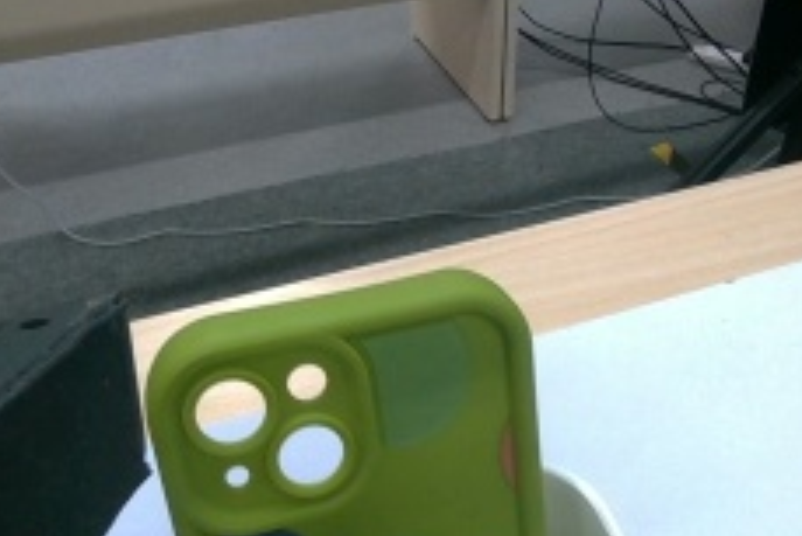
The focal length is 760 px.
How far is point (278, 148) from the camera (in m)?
1.747
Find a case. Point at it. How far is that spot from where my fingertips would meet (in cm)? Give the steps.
Where the fingertips would meet: pixel (508, 307), depth ≈ 11.2 cm
Case: pixel (376, 488), depth ≈ 15.4 cm
Ahead = object depth − fingertip depth = 15.4 − 11.2 = 4.2 cm
Right of the fingertips ≈ -2.3 cm
Down from the fingertips ≈ 3.9 cm
Total distance = √(ahead² + right² + down²) = √(4.2² + (-2.3)² + 3.9²) = 6.2 cm
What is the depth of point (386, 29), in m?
2.259
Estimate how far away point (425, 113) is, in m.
1.863
